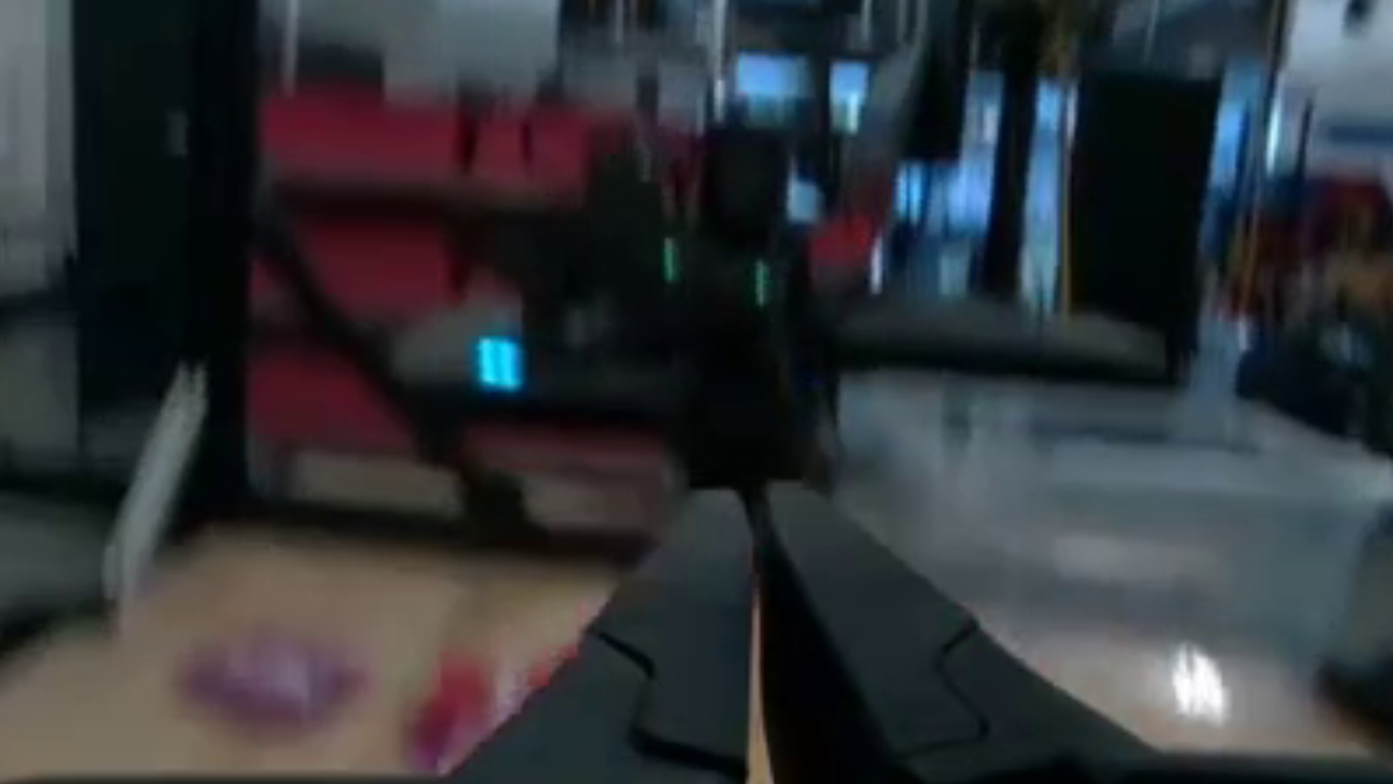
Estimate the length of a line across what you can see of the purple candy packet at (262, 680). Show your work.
Physical size ≈ 8.6 cm
Endpoints: (183, 680), (358, 680)
Size in the image = 358 − 183 = 175 px
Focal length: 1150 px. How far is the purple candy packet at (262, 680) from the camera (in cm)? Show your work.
Depth = focal length × physical size ÷ size in the image = 1150 × 8.6 ÷ 175 = 56.5 cm
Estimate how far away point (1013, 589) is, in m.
0.60
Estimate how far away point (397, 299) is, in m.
2.93
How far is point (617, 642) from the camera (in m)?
0.07
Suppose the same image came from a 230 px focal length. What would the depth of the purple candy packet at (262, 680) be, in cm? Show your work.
Depth = focal length × physical size ÷ size in the image = 230 × 8.6 ÷ 175 = 11.3 cm
